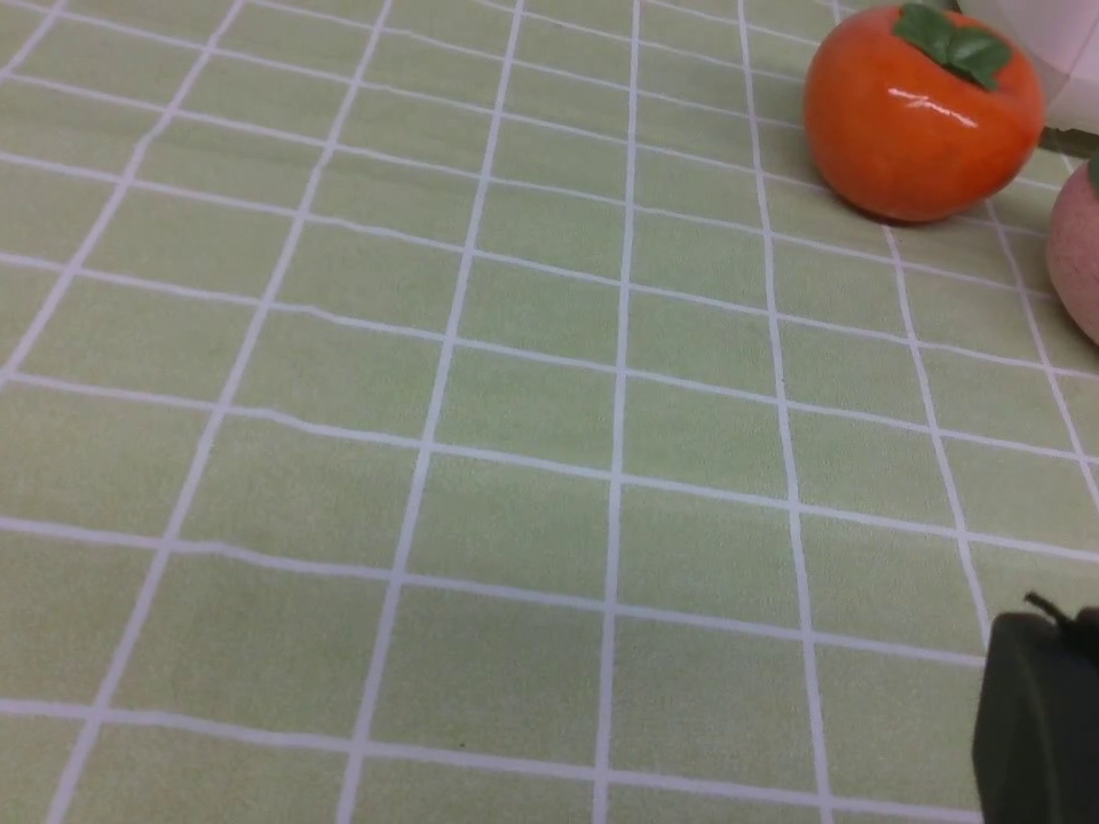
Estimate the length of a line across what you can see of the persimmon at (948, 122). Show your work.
True size ≈ 8.0 cm
Edges: (805, 88), (1036, 143)
Apparent size = √((1036 - 805)² + (143 - 88)²) = 237 px
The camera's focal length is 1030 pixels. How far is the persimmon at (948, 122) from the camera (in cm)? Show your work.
Distance from the camera = focal length × true size / apparent size = 1030 × 8.0 / 237 = 34.8 cm
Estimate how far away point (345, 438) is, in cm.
24.7
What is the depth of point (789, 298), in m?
0.33
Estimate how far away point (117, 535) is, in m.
0.22
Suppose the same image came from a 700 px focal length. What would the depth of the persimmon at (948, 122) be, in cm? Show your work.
Distance from the camera = focal length × true size / apparent size = 700 × 8.0 / 237 = 23.6 cm
